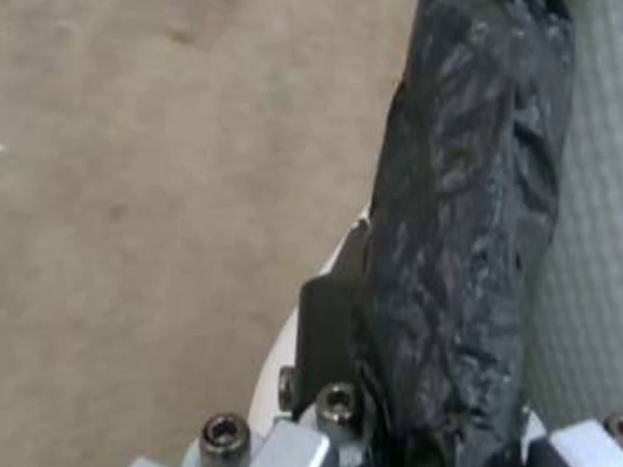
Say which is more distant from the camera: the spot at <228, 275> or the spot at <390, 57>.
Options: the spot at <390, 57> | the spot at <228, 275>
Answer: the spot at <390, 57>
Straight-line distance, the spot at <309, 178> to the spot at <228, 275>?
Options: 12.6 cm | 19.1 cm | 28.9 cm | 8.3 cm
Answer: 12.6 cm
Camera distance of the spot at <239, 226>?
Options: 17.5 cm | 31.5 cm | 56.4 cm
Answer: 56.4 cm
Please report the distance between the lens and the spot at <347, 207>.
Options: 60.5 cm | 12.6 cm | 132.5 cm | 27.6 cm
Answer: 60.5 cm
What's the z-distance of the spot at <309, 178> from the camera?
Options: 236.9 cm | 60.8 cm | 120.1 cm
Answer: 60.8 cm
